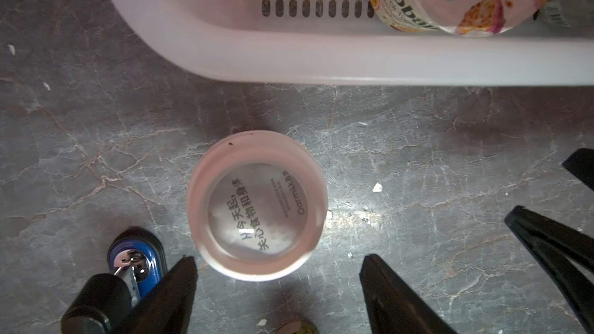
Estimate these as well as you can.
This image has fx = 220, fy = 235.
Q1. Need to know: does aligning with the small round white-lidded yogurt cup at (256,206) require a leftward move of the jaws?
A1. yep

Q2. If the end effector travels 6 centimetres straight along where it's pointed, does it stop short of the small round white-lidded yogurt cup at (256,206)?
A2. nope

Q3. What is the forward (approach-axis) distance from the jaw tips to the pale perforated plastic basket at (307,63)?
A3. I'd say 0.7 centimetres.

Q4. Calculate the tool-frame translation, excluding approach, that aligns the gripper with the pale perforated plastic basket at (307,63).
A4. Move the gripper 0.8 centimetres right and 7.8 centimetres up.

